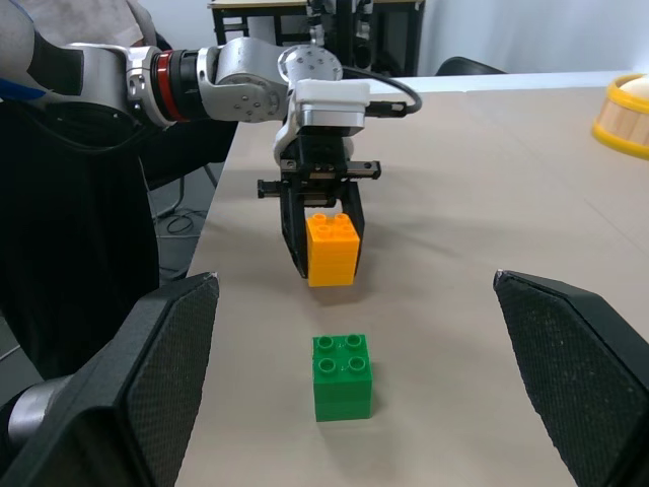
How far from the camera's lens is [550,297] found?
3.12 inches

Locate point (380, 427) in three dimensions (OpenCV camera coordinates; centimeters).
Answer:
(3.4, 10.1, 21.6)

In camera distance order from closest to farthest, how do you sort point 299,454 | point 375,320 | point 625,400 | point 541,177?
point 625,400
point 299,454
point 375,320
point 541,177

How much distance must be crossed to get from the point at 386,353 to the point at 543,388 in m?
0.177

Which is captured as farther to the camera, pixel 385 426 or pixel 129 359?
pixel 385 426

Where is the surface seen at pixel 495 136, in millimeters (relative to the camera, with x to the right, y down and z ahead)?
(246, -146, 553)

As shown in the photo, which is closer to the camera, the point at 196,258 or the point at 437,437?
the point at 437,437

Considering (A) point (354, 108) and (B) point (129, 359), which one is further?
(A) point (354, 108)

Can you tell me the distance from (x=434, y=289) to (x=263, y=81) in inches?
8.35

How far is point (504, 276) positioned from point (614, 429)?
4.3 centimetres

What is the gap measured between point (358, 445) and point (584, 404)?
0.162 meters

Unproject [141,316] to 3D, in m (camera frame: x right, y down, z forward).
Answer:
(-0.032, 0.013, 0.072)

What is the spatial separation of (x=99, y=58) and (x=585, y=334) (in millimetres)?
386

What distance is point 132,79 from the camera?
341mm

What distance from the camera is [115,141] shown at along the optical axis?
0.365 meters

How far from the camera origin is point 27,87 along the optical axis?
29.1cm

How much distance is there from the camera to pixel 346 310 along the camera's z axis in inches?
11.20

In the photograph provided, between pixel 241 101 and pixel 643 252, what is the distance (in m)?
0.362

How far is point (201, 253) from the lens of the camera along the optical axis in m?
0.345

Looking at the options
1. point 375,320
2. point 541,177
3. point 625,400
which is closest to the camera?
point 625,400

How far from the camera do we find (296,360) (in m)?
0.252

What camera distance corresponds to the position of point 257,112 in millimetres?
345

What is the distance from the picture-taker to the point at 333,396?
20.1cm
